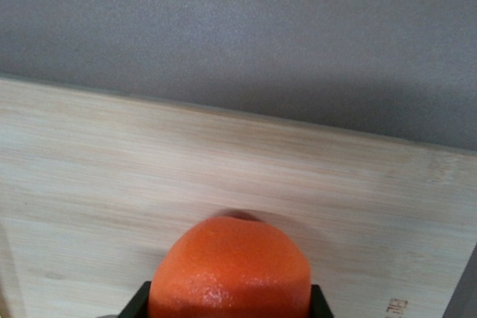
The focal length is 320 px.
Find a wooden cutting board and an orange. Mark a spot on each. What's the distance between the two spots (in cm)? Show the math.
Wooden cutting board: pixel (98, 178), depth ≈ 16.2 cm
Orange: pixel (230, 290), depth ≈ 12.1 cm
Offset in the image plane ≈ 8.2 cm
Depth offset = 16.2 − 12.1 = 4.1 cm
Straight-line distance = √(offset in the image plane² + depth offset²) = √(8.2² + 4.1²) = 9.2 cm
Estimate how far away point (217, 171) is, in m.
0.16
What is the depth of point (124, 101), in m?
0.15
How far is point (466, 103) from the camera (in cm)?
15.3
